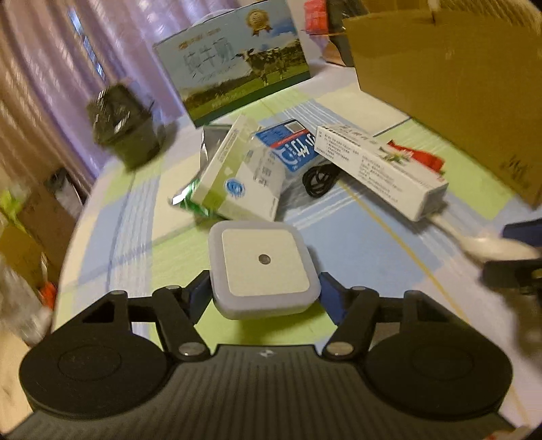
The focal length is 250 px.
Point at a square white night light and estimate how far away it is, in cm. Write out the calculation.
Pixel: (264, 271)
Edges: (210, 272), (313, 264)
Span in pixels = √((313 − 210)² + (272 − 264)²) = 103 px
True span ≈ 5.9 cm
Distance = focal length × true span ÷ span in pixels = 250 × 5.9 ÷ 103 = 14.3 cm
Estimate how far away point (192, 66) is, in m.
0.40
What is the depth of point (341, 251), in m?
0.18
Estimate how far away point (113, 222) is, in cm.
34.4
